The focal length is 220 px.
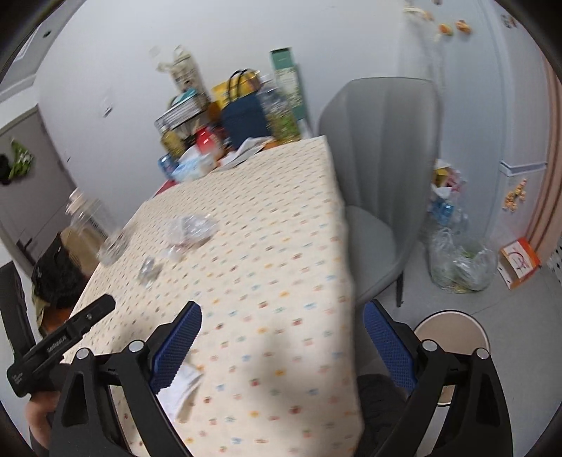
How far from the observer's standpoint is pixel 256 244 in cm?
31.5

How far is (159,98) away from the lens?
0.838 meters

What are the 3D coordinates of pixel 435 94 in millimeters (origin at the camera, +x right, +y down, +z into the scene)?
(354, -336, 313)

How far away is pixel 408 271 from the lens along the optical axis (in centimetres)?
96.2

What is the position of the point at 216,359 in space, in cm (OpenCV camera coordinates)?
(-6.9, 12.5, 19.8)

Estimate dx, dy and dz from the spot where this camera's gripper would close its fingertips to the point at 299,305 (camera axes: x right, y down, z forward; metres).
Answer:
(0.018, 0.031, 0.089)

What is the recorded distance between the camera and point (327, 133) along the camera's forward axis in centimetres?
68.3

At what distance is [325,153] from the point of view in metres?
0.501

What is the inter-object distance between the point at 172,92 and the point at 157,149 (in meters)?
0.364

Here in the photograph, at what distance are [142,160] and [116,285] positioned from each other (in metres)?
1.067

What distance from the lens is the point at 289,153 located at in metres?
0.545

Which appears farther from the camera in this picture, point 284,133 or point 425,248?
point 425,248

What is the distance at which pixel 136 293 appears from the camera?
1.075 feet

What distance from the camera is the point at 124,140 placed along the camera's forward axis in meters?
0.988

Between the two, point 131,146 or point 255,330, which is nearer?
point 255,330

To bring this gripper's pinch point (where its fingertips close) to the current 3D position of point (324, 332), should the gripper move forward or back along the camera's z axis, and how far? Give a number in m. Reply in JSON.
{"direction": "forward", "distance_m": 0.059}

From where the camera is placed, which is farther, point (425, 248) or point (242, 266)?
point (425, 248)

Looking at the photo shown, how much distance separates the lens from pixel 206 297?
268 millimetres

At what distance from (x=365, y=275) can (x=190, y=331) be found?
1.770 feet

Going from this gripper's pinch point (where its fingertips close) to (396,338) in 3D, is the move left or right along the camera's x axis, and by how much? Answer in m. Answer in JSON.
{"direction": "right", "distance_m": 0.046}

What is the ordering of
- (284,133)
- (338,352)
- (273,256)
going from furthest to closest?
(284,133) → (273,256) → (338,352)

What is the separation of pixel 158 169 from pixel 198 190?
829 mm

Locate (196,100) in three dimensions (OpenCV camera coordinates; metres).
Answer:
(-0.379, -0.631, 0.769)

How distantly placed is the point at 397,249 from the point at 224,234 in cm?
47.5

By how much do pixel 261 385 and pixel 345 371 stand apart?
0.257ft

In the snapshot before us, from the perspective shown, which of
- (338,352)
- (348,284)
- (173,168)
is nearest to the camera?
(338,352)

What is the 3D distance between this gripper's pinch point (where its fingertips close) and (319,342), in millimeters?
85
